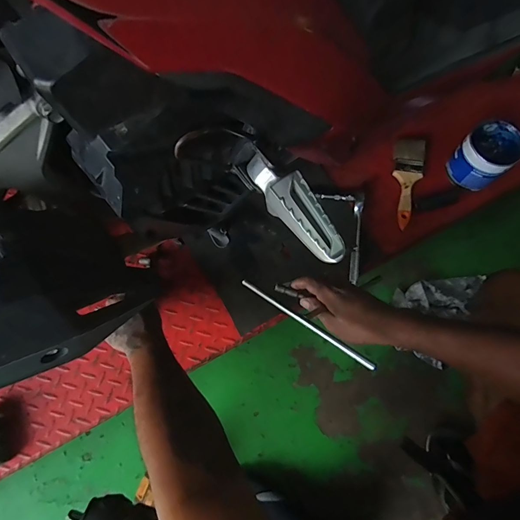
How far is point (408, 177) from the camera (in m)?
0.677
